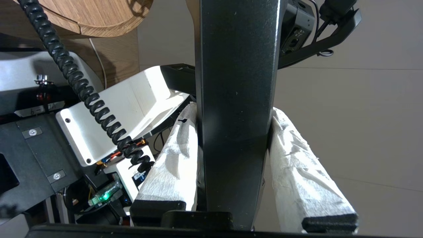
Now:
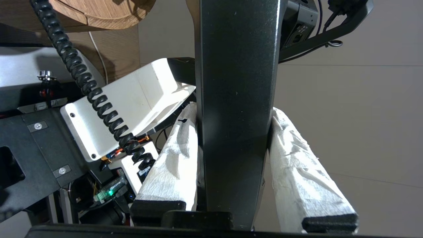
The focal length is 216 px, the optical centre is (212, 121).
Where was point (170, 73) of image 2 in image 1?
[163, 81]
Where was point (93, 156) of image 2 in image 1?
[88, 160]
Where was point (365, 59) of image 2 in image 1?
[363, 62]
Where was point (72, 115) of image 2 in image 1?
[67, 120]
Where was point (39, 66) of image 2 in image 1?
[36, 70]
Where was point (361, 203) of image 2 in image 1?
[358, 206]
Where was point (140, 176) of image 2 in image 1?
[136, 180]
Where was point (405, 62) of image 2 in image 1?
[403, 66]
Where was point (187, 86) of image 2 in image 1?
[181, 92]
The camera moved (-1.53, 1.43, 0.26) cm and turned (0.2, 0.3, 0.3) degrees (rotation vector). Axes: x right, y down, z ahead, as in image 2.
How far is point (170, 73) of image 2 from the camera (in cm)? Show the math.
Same point in image 1: (163, 81)
Lens distortion: small
Corrected for the turn = (163, 81) rotated by (-0.2, -0.3, -0.3) degrees = (162, 82)
Parallax in y = 82 - 73 = 9 px, too small to triangulate
Depth ≈ 37.3 cm
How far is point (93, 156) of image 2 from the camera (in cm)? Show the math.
Same point in image 1: (88, 160)
Lens distortion: small
Corrected for the turn = (88, 160) rotated by (-0.2, -0.3, -0.3) degrees = (87, 162)
Parallax in x = 87 - 93 = -6 px, too small to triangulate
Depth ≈ 45.4 cm
